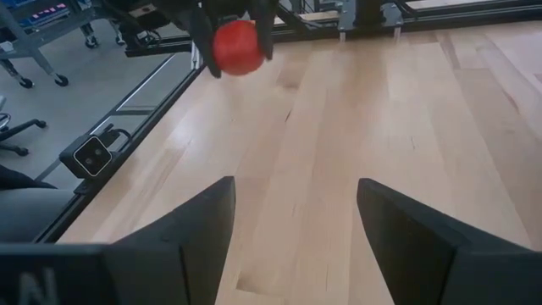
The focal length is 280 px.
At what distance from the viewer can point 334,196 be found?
0.962 feet

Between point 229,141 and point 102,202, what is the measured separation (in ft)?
0.60

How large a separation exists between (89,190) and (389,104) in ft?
1.41

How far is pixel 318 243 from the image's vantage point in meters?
0.26

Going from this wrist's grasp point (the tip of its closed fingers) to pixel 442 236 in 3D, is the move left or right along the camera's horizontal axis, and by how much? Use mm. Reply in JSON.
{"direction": "right", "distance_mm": 30}

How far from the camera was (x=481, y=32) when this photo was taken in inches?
19.71

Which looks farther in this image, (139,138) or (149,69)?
(149,69)

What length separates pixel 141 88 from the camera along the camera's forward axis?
2.71 m

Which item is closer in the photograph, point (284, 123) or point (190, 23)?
point (190, 23)

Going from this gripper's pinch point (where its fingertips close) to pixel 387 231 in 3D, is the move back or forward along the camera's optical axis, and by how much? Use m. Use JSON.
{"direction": "back", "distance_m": 0.023}

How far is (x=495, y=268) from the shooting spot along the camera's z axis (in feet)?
0.17

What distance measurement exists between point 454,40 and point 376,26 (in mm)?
143

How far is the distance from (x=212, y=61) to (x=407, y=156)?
23.8cm

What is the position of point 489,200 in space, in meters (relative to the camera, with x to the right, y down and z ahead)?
(0.206, 0.046, 0.257)

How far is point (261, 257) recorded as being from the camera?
0.845 feet

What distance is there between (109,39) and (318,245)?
5.07 metres

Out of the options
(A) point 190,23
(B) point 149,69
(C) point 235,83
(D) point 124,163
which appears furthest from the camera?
(B) point 149,69

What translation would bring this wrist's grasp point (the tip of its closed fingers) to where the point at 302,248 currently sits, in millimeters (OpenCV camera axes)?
(20, 72, 147)

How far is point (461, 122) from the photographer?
1.113ft

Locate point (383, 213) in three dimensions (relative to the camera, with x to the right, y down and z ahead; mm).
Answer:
(36, 20, 88)

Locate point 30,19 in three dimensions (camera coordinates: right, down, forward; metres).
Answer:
(-2.882, -1.583, 3.299)

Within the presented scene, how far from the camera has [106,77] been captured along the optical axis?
10.080 ft

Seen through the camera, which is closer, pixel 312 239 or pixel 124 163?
pixel 312 239

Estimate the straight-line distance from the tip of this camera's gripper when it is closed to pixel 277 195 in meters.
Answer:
0.20

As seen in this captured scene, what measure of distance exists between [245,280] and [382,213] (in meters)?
0.19

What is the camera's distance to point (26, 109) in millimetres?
2800

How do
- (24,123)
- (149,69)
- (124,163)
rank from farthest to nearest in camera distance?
1. (149,69)
2. (24,123)
3. (124,163)
